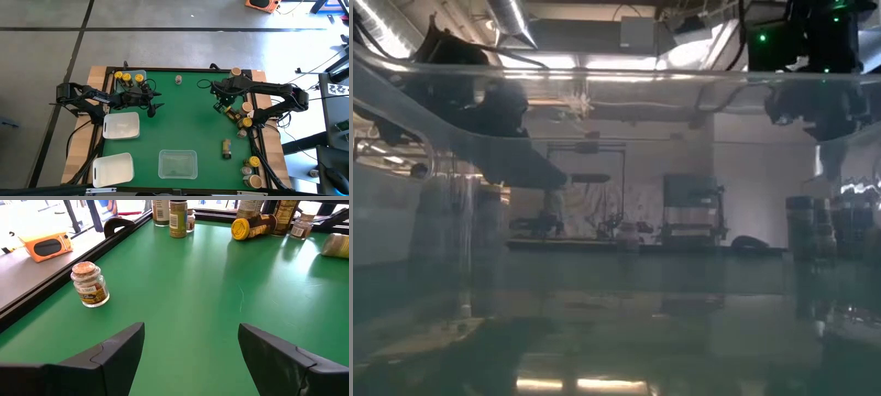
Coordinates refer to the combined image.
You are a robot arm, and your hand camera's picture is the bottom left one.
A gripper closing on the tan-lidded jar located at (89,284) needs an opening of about 1.6 inches.
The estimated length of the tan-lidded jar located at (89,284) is 2.6 inches.
